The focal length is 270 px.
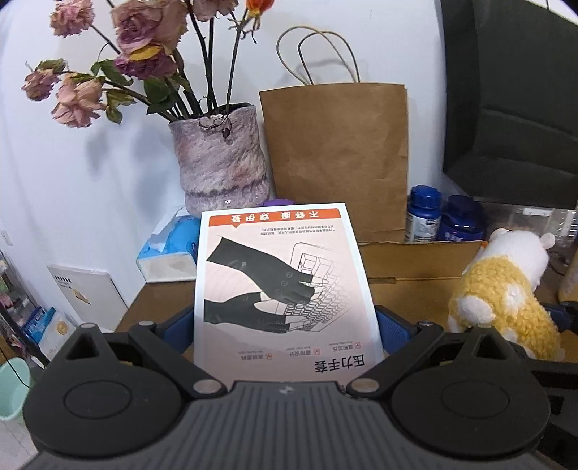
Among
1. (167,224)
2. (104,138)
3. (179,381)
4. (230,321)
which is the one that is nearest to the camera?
(179,381)

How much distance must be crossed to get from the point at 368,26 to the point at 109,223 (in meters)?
0.699

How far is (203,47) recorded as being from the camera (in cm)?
22.2

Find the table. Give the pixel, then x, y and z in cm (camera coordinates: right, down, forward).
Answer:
(158,300), at (-19.9, 9.1, 37.8)

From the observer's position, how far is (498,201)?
0.959 feet

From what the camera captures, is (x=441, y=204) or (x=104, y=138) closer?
(x=441, y=204)

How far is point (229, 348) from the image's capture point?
0.117m

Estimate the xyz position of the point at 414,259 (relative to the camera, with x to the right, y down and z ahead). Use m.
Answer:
(0.176, 0.025, 0.344)

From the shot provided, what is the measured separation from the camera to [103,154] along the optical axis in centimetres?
47.5

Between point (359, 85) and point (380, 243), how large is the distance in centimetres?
20.7

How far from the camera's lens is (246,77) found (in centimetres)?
36.7

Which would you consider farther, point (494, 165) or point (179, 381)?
point (494, 165)

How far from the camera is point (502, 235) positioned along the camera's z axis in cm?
16.5

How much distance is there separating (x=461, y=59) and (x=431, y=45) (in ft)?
0.219

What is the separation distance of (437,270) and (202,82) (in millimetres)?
471

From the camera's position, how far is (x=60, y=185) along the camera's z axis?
536mm

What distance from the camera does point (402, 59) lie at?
1.027 feet

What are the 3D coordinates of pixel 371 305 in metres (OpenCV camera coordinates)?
(0.044, 0.033, 0.133)
